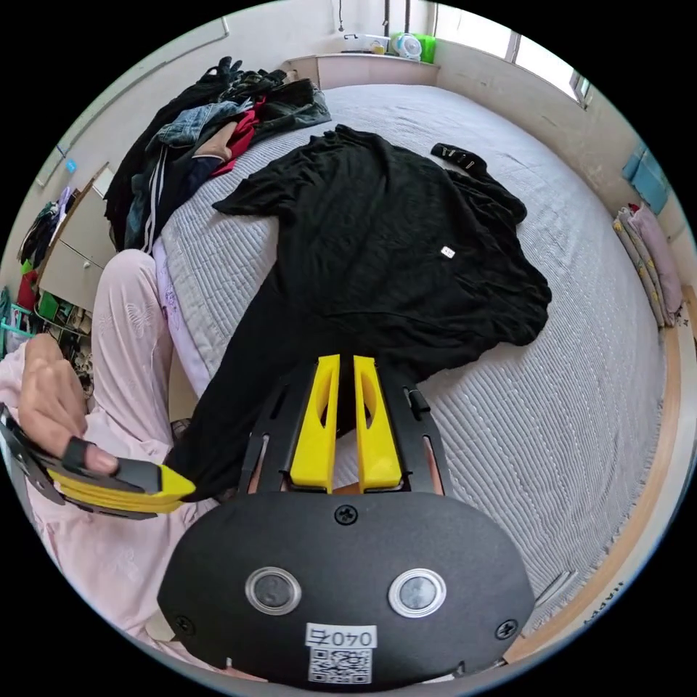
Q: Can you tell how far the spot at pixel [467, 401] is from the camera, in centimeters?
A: Maybe 22.3 cm.
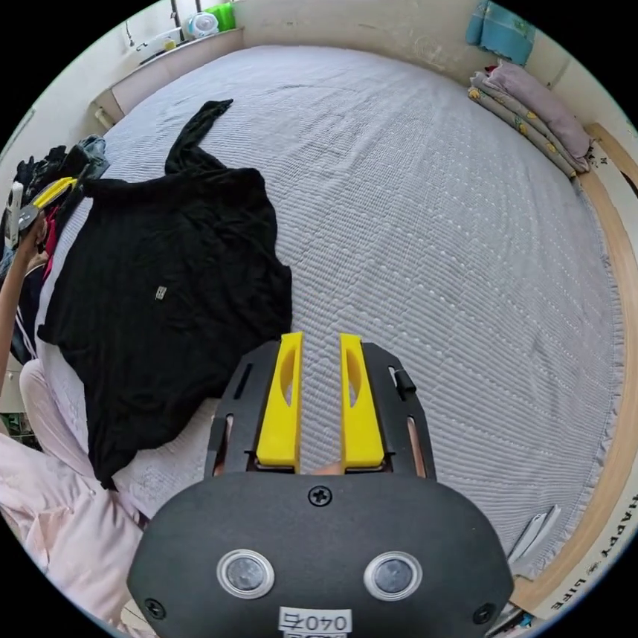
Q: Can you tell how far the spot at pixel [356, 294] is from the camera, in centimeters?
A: Maybe 25.0 cm.
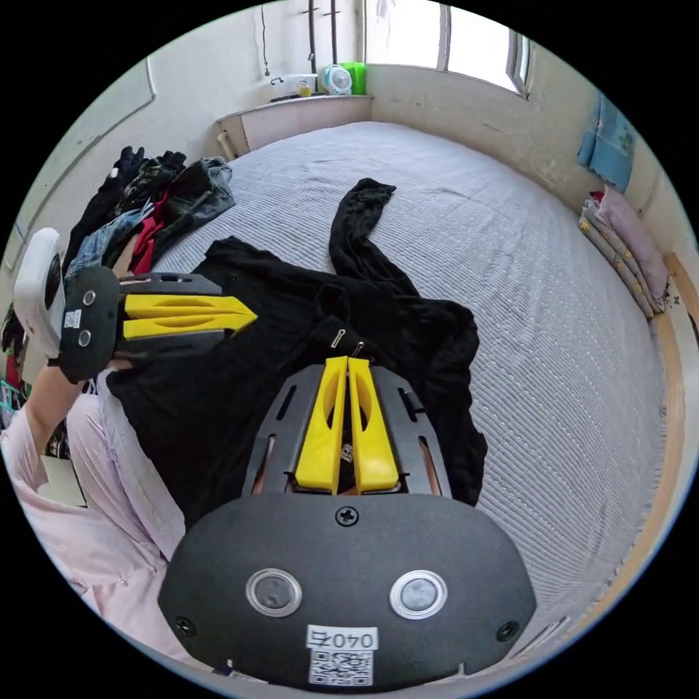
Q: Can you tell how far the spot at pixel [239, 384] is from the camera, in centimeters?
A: Maybe 23.7 cm.
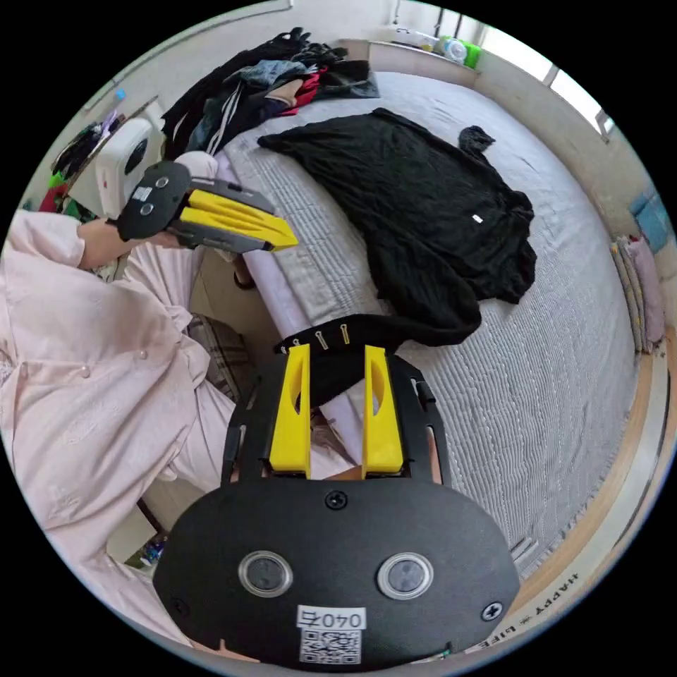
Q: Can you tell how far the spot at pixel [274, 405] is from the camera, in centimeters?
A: Maybe 7.8 cm.
